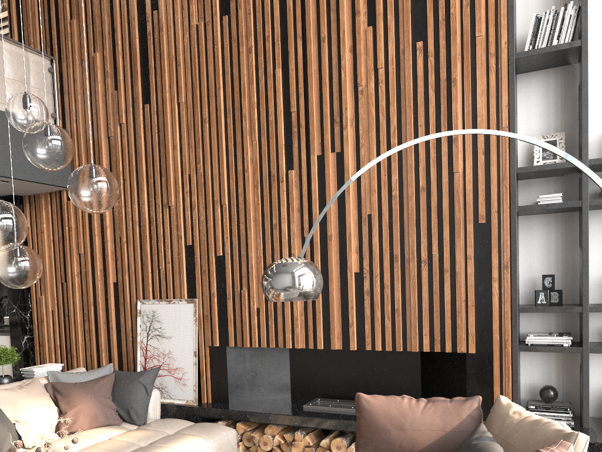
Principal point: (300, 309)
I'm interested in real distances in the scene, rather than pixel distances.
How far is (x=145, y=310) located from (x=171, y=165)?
1421 mm

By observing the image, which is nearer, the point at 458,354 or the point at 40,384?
the point at 458,354

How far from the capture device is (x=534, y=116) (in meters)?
4.00

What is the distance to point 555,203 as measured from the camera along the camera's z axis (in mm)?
3678

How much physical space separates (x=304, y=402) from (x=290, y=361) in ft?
1.51

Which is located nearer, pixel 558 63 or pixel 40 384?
pixel 558 63

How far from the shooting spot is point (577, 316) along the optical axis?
13.0ft

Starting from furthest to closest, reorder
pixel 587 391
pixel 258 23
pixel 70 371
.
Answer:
pixel 70 371
pixel 258 23
pixel 587 391

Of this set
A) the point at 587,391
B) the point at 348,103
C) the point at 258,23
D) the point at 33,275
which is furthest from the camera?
the point at 258,23

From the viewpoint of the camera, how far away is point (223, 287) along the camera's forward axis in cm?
474

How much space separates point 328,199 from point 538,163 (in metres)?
1.60

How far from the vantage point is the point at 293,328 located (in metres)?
4.47

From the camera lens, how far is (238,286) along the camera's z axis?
4660 millimetres

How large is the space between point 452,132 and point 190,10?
3256 mm

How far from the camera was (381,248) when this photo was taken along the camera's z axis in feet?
13.4

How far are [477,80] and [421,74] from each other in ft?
1.36

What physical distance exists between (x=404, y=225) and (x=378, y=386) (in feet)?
4.94

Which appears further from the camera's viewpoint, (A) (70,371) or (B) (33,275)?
(A) (70,371)

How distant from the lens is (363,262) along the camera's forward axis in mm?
4143

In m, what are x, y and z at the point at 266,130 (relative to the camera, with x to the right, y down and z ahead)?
(-0.30, -1.54, 4.45)

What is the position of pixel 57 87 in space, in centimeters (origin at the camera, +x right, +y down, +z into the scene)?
(-257, -235, 543)

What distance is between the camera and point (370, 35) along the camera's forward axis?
13.0 feet

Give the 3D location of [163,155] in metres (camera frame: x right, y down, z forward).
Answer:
(-1.31, -1.47, 4.90)
